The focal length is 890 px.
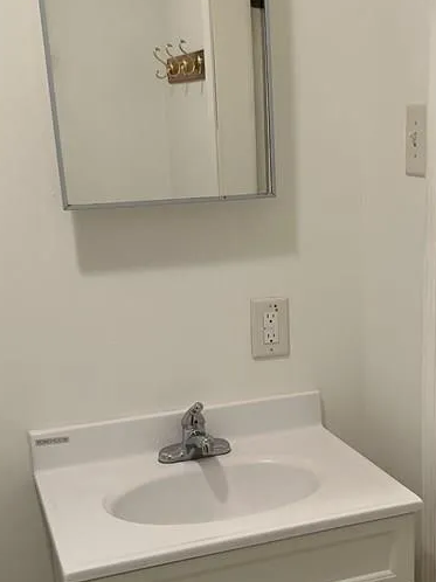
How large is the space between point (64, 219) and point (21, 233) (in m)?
0.09

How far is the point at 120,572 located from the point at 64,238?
27.1 inches

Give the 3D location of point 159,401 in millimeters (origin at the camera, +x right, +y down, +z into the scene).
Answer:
(-124, 236, 1890)

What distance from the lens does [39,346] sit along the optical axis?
179 cm

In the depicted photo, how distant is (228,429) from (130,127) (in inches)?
25.9

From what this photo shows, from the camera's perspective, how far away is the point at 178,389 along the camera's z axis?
1.90 metres

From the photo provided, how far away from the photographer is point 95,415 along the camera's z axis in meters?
1.85

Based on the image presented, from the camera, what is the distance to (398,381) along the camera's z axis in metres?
1.83

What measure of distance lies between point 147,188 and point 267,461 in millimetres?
591

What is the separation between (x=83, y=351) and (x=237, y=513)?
454 millimetres

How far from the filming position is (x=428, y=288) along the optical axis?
1662mm

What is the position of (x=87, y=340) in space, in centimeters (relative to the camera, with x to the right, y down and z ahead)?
(-26, 10, 182)

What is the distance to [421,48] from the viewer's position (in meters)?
1.63

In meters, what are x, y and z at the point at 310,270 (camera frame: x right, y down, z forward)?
(0.20, -0.04, 1.95)

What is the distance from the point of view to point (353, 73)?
74.6 inches

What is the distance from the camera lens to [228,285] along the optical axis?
1.90m

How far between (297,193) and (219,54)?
1.07 ft

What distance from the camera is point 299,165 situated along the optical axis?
190 cm

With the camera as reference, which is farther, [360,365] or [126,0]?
[360,365]

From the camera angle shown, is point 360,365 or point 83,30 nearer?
point 83,30
